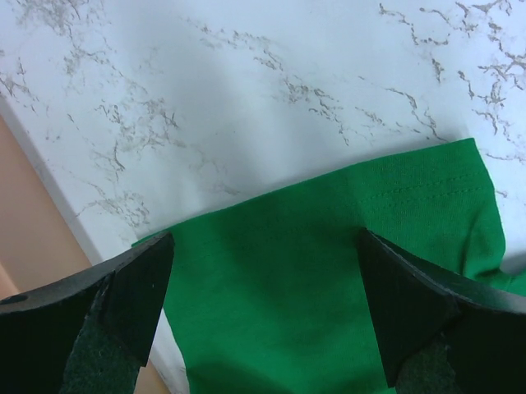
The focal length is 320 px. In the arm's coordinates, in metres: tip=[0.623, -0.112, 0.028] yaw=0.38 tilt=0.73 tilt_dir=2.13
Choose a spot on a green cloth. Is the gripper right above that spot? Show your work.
Green cloth: pixel (265, 304)
Going straight down, the gripper lands at: (266, 234)
Gap right in the picture ≈ -0.001 m
Gap up in the picture ≈ -0.037 m
Picture right, in the arm's axes = (cos(yaw), sin(yaw)) = (cos(0.38), sin(0.38)) = (0.929, 0.371)
Picture up, in the arm's axes = (-sin(yaw), cos(yaw)) = (-0.371, 0.929)
Move = gap right · picture right + gap up · picture up = -0.001 · (0.929, 0.371) + (-0.037) · (-0.371, 0.929) = (0.013, -0.035) m
Target = tip + move = (0.623, -0.112) + (0.013, -0.035) = (0.636, -0.147) m
Distance to move = √(0.013² + (-0.035)²) = 0.037 m
Lined up (within 0.02 m)? 0.037 ≥ 0.02, so no
